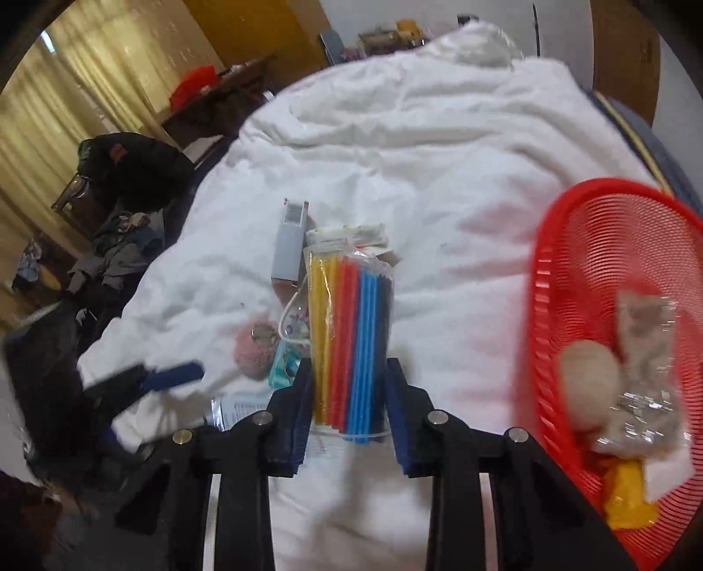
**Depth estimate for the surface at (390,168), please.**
It's roughly 33.6 cm from the lens.

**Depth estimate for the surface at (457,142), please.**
It's roughly 30.9 cm from the lens.

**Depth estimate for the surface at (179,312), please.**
It's roughly 26.2 cm from the lens.

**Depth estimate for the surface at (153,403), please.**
It's roughly 22.9 cm from the lens.

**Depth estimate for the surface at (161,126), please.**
It's roughly 125.4 cm from the lens.

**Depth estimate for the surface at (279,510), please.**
It's roughly 15.3 cm from the lens.

